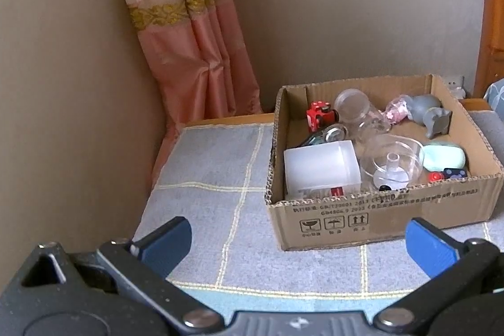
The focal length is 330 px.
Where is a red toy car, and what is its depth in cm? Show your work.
Pixel: (319, 114)
Opposite edges: (307, 118), (335, 113)
Apparent size = sqrt((335 - 307)**2 + (118 - 113)**2) = 28 px
True size ~ 4.0 cm
Depth = focal length * true size / apparent size = 330 * 4.0 / 28 = 47.1 cm
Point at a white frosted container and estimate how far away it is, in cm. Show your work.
Pixel: (321, 165)
Opposite edges: (284, 172), (358, 167)
Apparent size = sqrt((358 - 284)**2 + (172 - 167)**2) = 74 px
True size ~ 8.4 cm
Depth = focal length * true size / apparent size = 330 * 8.4 / 74 = 37.5 cm
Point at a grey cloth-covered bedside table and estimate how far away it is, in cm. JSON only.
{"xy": [213, 181], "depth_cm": 45.4}
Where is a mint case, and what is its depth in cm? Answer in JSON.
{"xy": [443, 157], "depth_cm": 38.7}
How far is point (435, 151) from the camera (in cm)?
39.5
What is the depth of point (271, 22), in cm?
97.7
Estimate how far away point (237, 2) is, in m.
0.942
